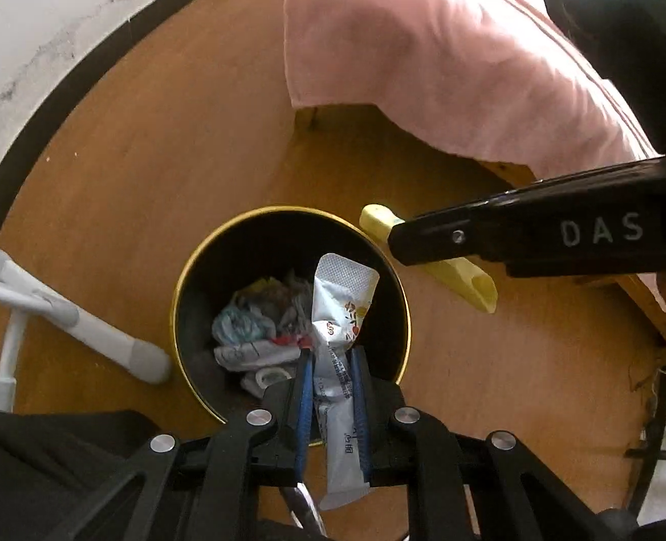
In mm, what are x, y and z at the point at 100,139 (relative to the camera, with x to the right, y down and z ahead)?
(-531, -309, 525)

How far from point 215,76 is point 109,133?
11.53 inches

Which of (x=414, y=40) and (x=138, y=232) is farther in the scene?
(x=138, y=232)

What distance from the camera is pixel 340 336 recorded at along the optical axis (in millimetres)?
119

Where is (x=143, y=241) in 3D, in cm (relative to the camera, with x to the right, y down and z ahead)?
(-36.0, -5.9, 51.7)

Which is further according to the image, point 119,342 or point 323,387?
point 119,342

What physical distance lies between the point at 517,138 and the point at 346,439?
19.12 inches

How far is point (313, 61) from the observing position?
0.390 m

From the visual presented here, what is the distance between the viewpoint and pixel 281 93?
2.141ft

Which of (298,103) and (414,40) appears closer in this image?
(414,40)

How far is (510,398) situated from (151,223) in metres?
0.849

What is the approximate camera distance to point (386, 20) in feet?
0.975

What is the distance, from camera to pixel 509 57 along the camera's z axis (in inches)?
11.37

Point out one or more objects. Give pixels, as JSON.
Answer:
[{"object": "white sachet", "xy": [340, 317]}, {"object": "black trash bin", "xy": [185, 278]}]

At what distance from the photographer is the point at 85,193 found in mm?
498

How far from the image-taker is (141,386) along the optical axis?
1.541 ft

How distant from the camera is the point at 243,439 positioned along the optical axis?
0.067m

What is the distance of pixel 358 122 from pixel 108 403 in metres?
0.806
